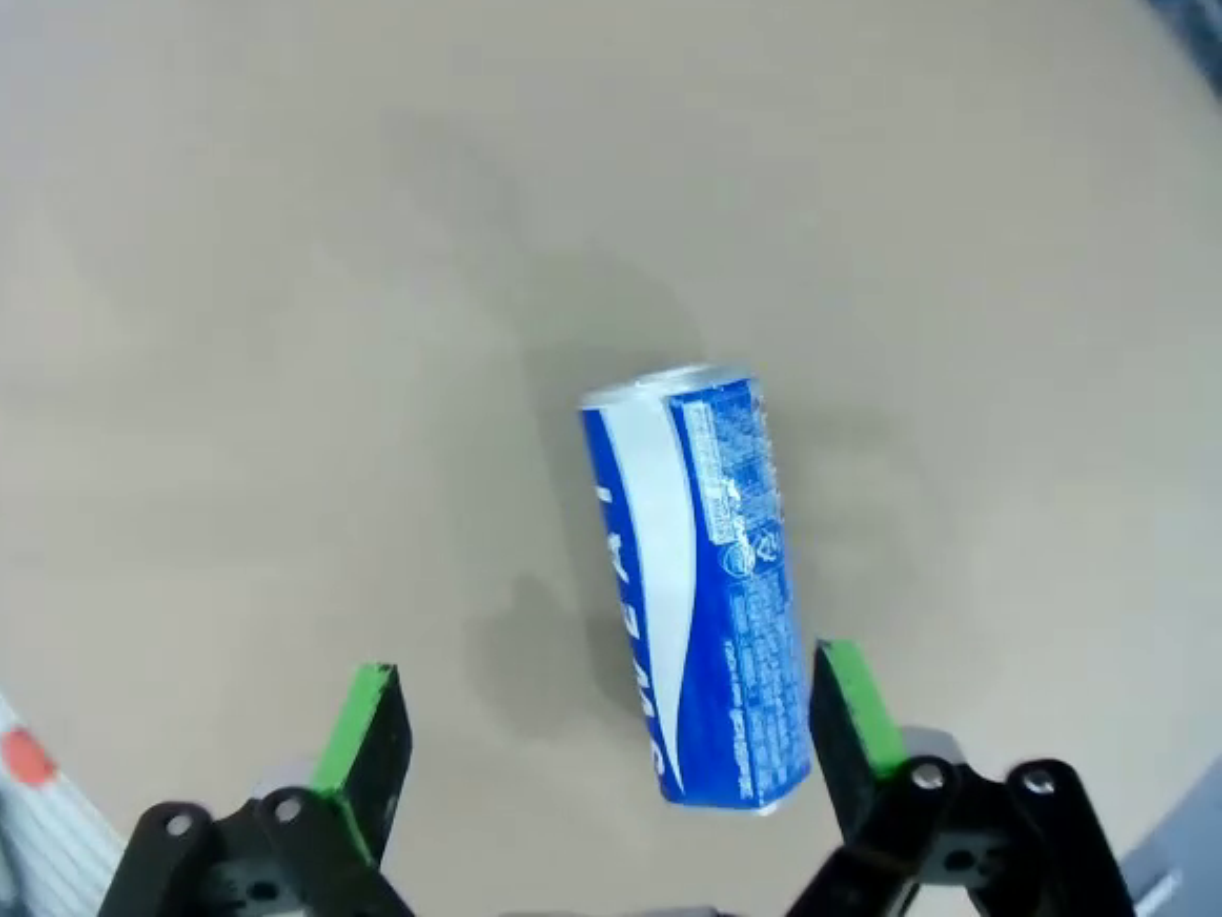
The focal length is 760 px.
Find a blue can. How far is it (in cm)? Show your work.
Position in the image: (678, 438)
Opposite edges: (623, 608), (787, 578)
Size in pixels = sqrt((787 - 623)^2 + (608 - 578)^2) = 167 px
Physical size ≈ 4.4 cm
Depth = focal length * physical size / size in pixels = 760 * 4.4 / 167 = 20.0 cm
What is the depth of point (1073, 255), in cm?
21.4
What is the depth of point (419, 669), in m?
0.243
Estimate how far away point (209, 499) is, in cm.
24.4
